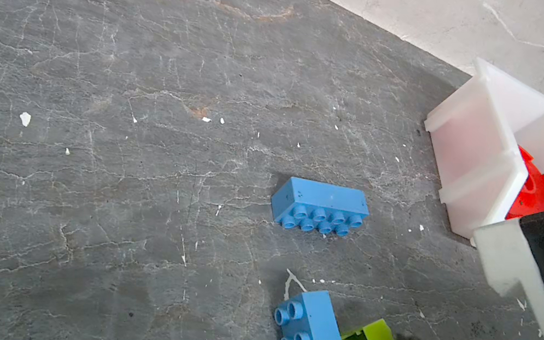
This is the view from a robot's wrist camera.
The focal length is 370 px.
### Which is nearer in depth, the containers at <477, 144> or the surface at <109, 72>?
the surface at <109, 72>

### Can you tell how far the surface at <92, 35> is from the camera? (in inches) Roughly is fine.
11 in

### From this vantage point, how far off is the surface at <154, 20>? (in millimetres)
323 mm

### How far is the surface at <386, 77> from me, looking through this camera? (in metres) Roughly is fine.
0.47 m

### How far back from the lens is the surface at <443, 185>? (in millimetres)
398 mm

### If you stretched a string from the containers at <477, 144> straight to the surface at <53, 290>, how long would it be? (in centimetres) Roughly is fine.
37 cm

